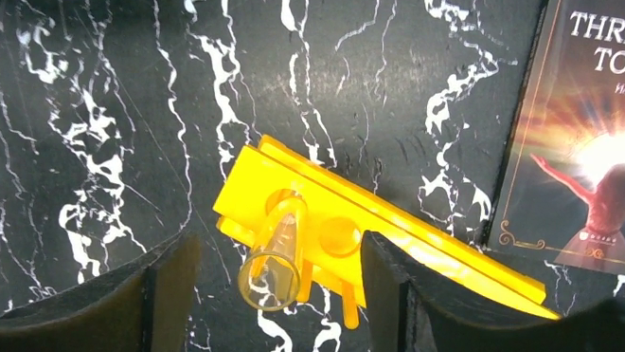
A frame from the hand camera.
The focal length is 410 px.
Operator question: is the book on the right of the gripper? Yes.
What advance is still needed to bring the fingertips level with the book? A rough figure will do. About 0.09m.
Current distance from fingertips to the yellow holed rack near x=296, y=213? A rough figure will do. About 0.05m.
